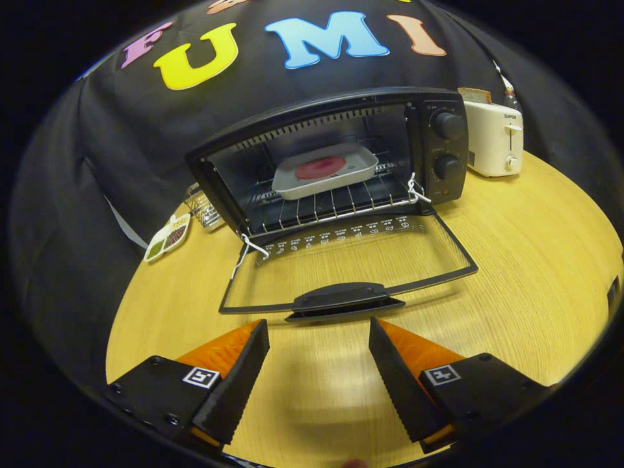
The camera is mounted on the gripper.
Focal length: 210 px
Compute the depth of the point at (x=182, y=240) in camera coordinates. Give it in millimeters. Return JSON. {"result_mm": 422}
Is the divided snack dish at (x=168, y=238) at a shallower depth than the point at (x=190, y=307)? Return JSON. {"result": false}
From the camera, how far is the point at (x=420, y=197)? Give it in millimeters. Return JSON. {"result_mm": 216}
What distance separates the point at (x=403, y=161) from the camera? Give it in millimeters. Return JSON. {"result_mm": 241}
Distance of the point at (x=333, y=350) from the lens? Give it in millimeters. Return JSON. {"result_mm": 166}
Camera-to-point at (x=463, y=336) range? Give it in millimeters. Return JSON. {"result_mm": 134}
